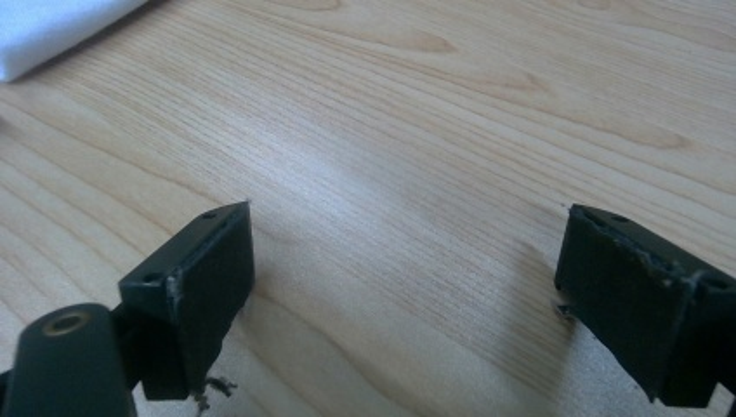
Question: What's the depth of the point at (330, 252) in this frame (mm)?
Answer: approximately 105 mm

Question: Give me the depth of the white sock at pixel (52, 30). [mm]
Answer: approximately 130 mm

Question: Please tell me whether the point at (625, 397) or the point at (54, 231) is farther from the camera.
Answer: the point at (54, 231)

